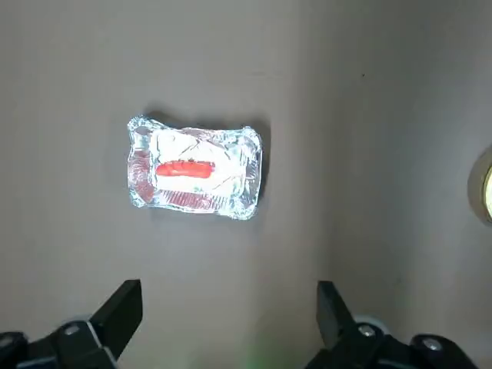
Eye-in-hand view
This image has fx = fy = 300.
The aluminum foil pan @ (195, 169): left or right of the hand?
left

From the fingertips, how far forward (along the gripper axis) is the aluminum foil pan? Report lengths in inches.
14.7

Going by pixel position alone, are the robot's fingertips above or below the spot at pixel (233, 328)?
above

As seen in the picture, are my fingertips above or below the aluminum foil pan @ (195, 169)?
below

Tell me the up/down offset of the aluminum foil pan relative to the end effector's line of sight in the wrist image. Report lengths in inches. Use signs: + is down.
-1.5

